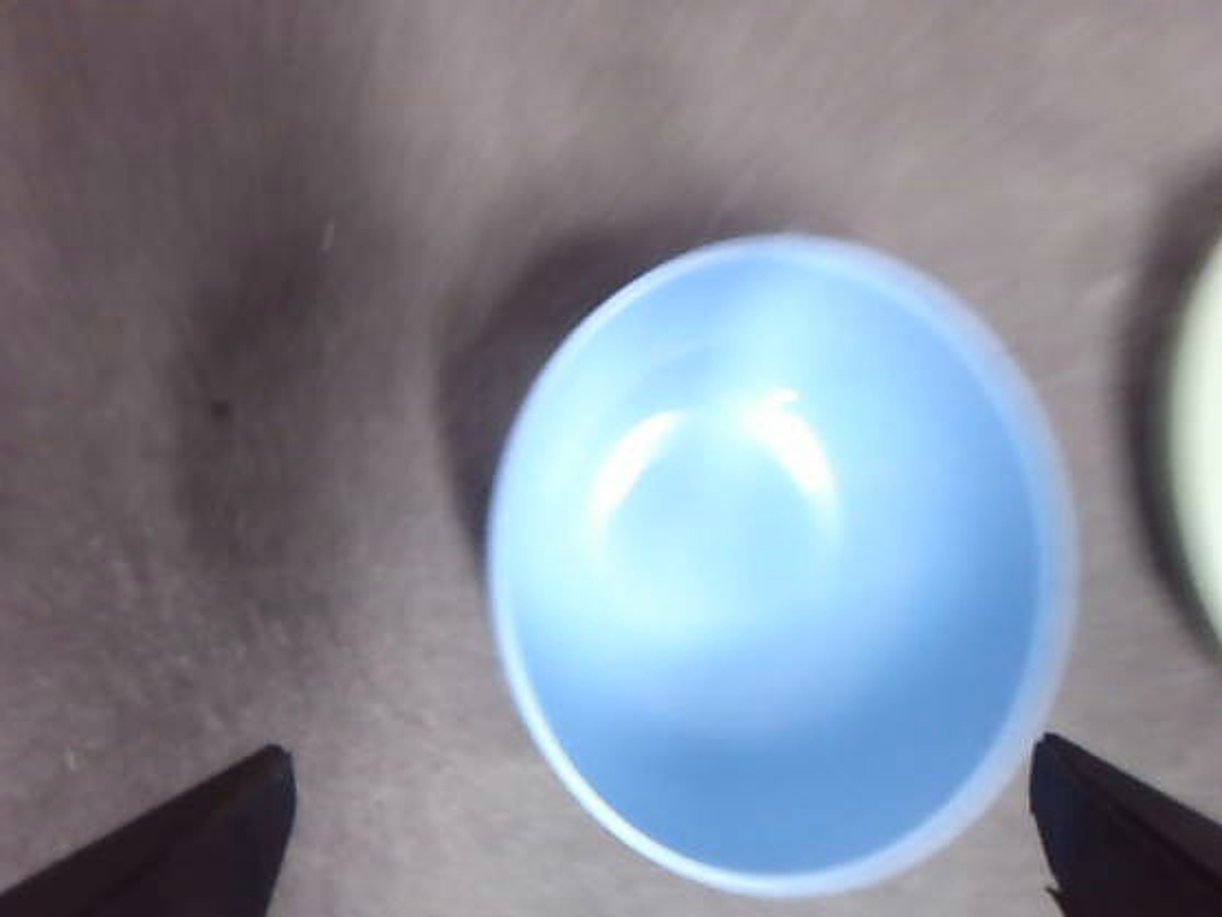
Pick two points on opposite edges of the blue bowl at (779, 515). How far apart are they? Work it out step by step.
Real span ≈ 14.1 cm
Edges: (780, 236), (780, 893)
Span in the image = 893 - 236 = 657 px
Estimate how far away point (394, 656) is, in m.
0.238
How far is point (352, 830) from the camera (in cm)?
23.4
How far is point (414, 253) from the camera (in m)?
0.242
